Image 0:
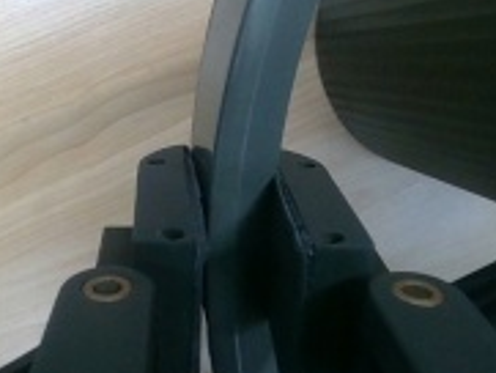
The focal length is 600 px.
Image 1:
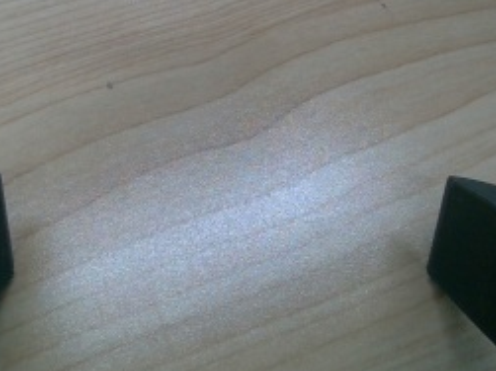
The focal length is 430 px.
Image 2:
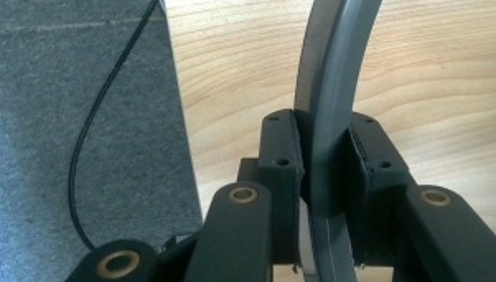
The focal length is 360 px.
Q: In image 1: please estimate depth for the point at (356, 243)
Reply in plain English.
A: About 10.6 cm.
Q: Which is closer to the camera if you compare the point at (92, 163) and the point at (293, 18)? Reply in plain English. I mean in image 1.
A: The closer one is the point at (92, 163).
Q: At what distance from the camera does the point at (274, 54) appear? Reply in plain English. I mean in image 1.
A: Estimated at 12.6 cm.
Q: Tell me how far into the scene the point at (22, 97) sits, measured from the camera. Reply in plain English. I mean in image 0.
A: That's 35.7 cm.
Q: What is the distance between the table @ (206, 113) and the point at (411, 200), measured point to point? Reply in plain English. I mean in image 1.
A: Somewhere around 5.6 cm.
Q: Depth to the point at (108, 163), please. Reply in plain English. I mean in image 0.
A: The point at (108, 163) sits about 38.4 cm away.
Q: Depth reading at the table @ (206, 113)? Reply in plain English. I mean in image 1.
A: I'd say 11.4 cm.
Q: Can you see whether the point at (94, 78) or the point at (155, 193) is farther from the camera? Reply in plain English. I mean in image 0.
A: Farther: the point at (94, 78)
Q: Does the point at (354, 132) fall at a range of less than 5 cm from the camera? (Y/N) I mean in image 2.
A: N
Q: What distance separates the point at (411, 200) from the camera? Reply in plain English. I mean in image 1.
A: Roughly 11.2 cm.
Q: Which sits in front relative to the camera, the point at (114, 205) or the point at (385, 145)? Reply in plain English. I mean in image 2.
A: The point at (385, 145), it seems.
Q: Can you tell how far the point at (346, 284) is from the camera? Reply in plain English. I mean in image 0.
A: Approximately 8.1 cm.
